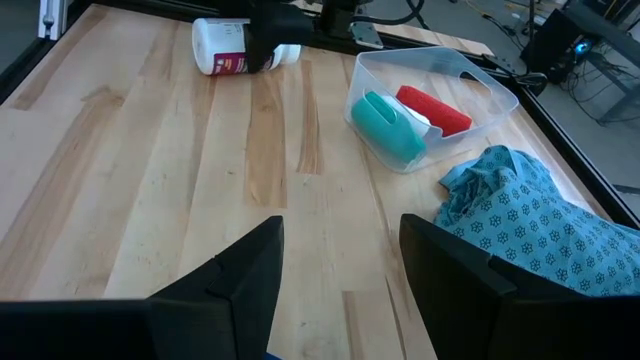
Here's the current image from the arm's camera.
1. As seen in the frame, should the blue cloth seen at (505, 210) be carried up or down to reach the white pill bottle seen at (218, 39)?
Up
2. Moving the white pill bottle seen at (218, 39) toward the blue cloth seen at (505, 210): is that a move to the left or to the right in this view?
Right
